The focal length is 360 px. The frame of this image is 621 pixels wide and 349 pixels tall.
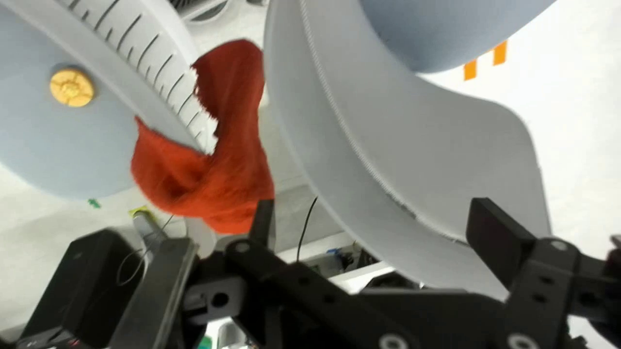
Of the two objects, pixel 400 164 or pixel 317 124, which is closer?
pixel 317 124

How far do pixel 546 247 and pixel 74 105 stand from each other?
822mm

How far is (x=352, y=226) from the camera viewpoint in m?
0.272

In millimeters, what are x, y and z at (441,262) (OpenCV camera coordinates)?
(119, 80, 322)

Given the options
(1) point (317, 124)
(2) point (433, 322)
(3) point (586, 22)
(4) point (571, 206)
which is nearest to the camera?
(2) point (433, 322)

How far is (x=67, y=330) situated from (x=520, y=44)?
1.785 metres

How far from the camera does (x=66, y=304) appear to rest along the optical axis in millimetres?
1194

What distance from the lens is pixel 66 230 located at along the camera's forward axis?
4.845 ft

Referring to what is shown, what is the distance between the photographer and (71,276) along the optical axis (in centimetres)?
130.6

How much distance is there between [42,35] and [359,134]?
0.669 m

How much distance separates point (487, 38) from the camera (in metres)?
0.655

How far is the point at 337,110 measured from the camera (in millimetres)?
257

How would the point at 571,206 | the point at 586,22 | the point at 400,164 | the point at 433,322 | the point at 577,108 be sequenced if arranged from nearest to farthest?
1. the point at 433,322
2. the point at 400,164
3. the point at 586,22
4. the point at 577,108
5. the point at 571,206

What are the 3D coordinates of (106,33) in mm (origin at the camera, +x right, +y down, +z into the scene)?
(-310, -216, 543)

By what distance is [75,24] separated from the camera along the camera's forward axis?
0.241 m

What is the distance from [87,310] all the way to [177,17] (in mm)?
1074

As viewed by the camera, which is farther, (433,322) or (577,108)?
(577,108)

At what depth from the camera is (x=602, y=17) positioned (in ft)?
4.024

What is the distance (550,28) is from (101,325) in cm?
186.7

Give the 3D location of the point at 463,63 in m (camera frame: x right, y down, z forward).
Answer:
(0.293, -0.213, 0.679)

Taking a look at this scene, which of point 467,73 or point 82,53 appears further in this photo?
point 467,73

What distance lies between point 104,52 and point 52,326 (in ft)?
4.087

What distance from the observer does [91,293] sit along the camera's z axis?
126.1 centimetres
